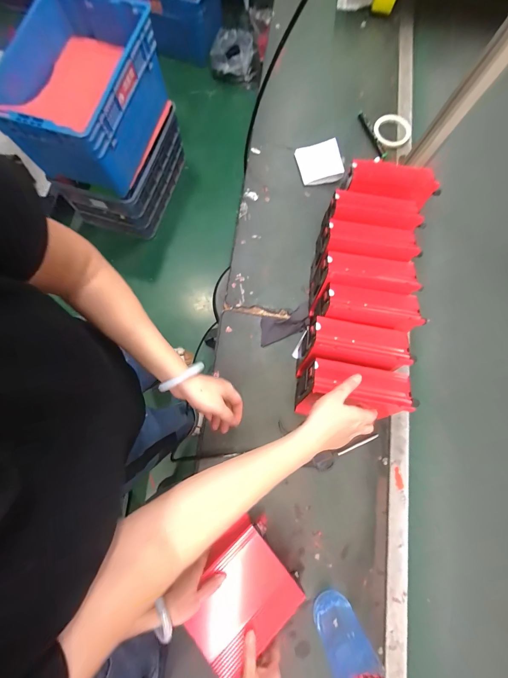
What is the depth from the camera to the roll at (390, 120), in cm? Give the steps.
Opposite edges: (373, 130), (411, 130)
True size parallel to the image plane ≈ 10.4 cm
Apparent size = 411 − 373 = 38 px
Focal length ≈ 280 px
Depth = focal length × true size / apparent size = 280 × 10.4 / 38 = 76.6 cm
